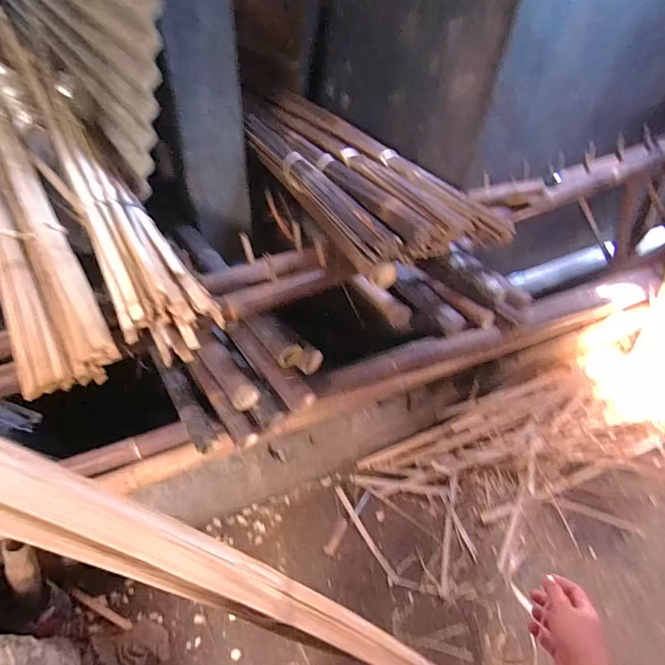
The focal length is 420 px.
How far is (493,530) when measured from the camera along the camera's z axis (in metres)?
1.55

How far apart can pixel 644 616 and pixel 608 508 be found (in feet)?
1.12

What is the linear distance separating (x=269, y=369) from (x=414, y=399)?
0.62 m

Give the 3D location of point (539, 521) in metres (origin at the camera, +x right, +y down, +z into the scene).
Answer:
(0.771, 0.705, 1.582)

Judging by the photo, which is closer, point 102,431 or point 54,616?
point 54,616

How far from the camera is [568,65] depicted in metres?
1.36

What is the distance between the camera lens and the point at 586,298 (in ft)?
5.43

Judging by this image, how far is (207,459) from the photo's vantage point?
132.3cm

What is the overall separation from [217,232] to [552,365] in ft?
4.60

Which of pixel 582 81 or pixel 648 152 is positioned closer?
pixel 582 81

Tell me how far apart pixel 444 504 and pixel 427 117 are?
1.47 m

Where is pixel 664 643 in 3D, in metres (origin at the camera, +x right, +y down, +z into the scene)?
(1.085, 1.015, 1.387)

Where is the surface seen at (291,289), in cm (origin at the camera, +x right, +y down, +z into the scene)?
(-10.7, -11.2, 109.6)

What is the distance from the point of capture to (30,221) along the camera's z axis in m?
1.01

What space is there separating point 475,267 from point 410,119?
2.202 ft

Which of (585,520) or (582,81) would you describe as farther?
(585,520)

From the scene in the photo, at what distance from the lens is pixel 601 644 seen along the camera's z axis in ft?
1.59

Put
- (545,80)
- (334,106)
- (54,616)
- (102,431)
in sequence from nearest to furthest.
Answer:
(54,616), (545,80), (102,431), (334,106)

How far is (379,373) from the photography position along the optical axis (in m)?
1.40

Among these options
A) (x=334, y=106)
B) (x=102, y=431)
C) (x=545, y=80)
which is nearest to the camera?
(x=545, y=80)

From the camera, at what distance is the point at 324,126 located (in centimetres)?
144.0

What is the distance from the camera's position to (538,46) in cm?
130.4

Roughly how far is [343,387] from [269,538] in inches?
24.37
